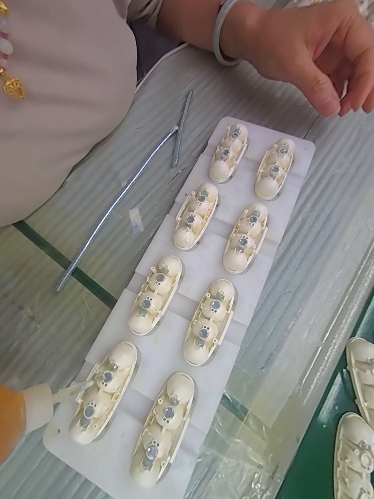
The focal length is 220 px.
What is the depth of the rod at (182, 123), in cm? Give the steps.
Opposite edges: (190, 89), (172, 168)
True size ~ 9.2 cm
Size in the image = sqrt((190 - 172)**2 + (168 - 89)**2) = 81 px
Depth = focal length * true size / size in the image = 220 * 9.2 / 81 = 25.0 cm
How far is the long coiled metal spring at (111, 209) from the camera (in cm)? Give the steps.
Opposite edges: (175, 126), (55, 289)
True size ~ 20.9 cm
Size in the image = sqrt((175 - 55)**2 + (289 - 126)**2) = 202 px
Depth = focal length * true size / size in the image = 220 * 20.9 / 202 = 22.8 cm
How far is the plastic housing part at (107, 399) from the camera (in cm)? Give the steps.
Opposite edges: (129, 341), (75, 442)
True size ~ 7.6 cm
Size in the image = sqrt((129 - 75)**2 + (442 - 341)**2) = 115 px
Depth = focal length * true size / size in the image = 220 * 7.6 / 115 = 14.5 cm
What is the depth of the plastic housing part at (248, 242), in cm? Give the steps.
Opposite edges: (262, 204), (230, 273)
True size ~ 6.1 cm
Size in the image = sqrt((262 - 230)**2 + (273 - 204)**2) = 76 px
Depth = focal length * true size / size in the image = 220 * 6.1 / 76 = 17.7 cm
